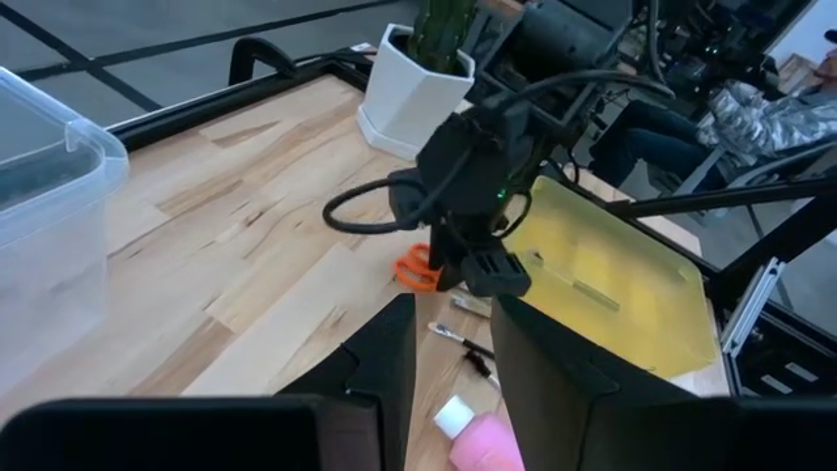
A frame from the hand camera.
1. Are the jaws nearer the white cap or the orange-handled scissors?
The white cap
